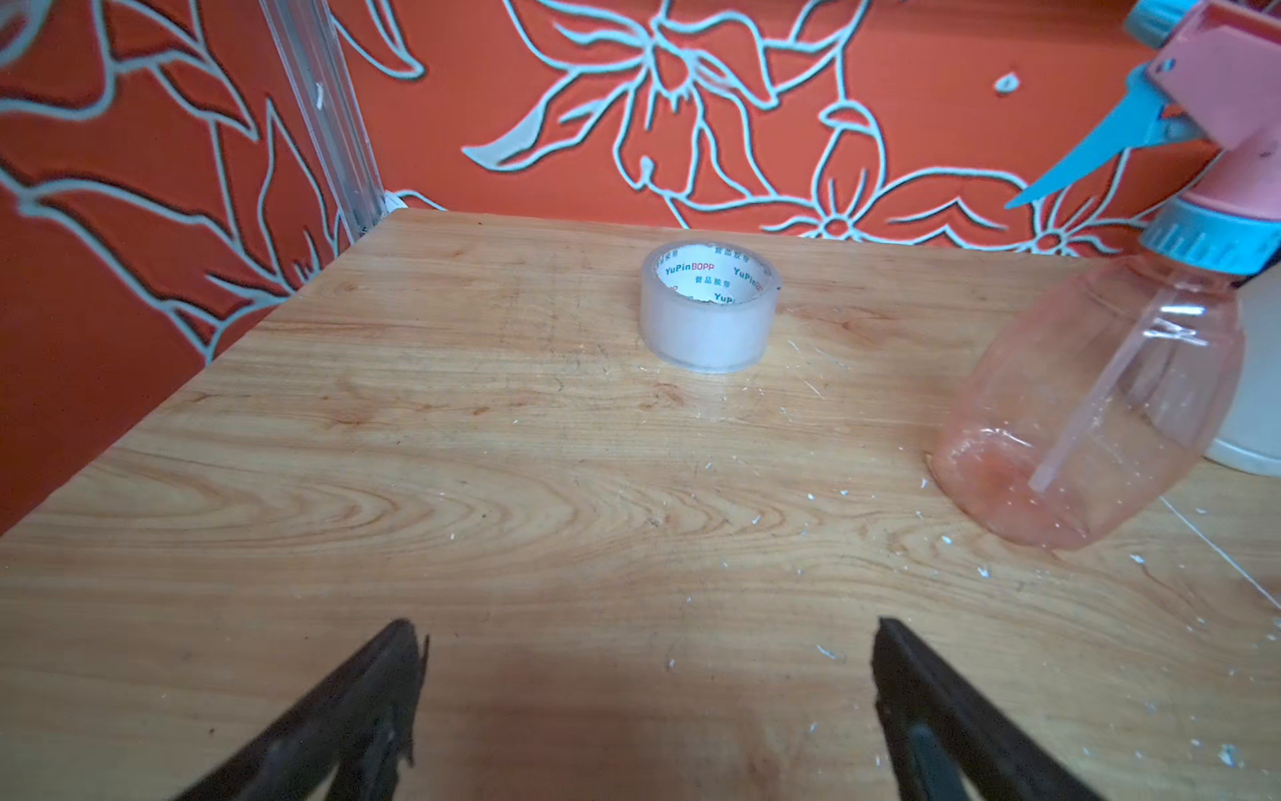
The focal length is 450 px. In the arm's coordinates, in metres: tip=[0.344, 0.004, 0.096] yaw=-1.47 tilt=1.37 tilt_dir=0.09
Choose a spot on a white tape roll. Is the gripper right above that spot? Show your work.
White tape roll: at (709, 288)
Where the gripper would land: (639, 761)
Offset right in the image ≈ 0.050 m
Offset up in the image ≈ 0.271 m
Image right, in the arm's axes = (cos(yaw), sin(yaw)) = (cos(-1.47), sin(-1.47)) = (0.101, -0.995)
Image up, in the arm's axes = (-sin(yaw), cos(yaw)) = (0.995, 0.101)
Move = offset right × image right + offset up × image up = 0.050 × (0.101, -0.995) + 0.271 × (0.995, 0.101) = (0.275, -0.022) m
Target = tip + move = (0.344, 0.004) + (0.275, -0.022) = (0.619, -0.018) m
Length of the move = √(0.275² + (-0.022)²) = 0.276 m
Lined up (within 0.02 m)? 0.276 ≥ 0.02, so no
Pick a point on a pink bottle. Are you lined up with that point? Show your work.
Pink bottle: at (1091, 404)
Where the gripper would land: (639, 761)
Offset right in the image ≈ 0.174 m
Offset up in the image ≈ 0.090 m
Image right, in the arm's axes = (cos(yaw), sin(yaw)) = (cos(-1.47), sin(-1.47)) = (0.101, -0.995)
Image up, in the arm's axes = (-sin(yaw), cos(yaw)) = (0.995, 0.101)
Move = offset right × image right + offset up × image up = 0.174 × (0.101, -0.995) + 0.090 × (0.995, 0.101) = (0.107, -0.164) m
Target = tip + move = (0.344, 0.004) + (0.107, -0.164) = (0.451, -0.160) m
Length of the move = √(0.107² + (-0.164)²) = 0.196 m
Lined up (within 0.02 m)? 0.196 ≥ 0.02, so no
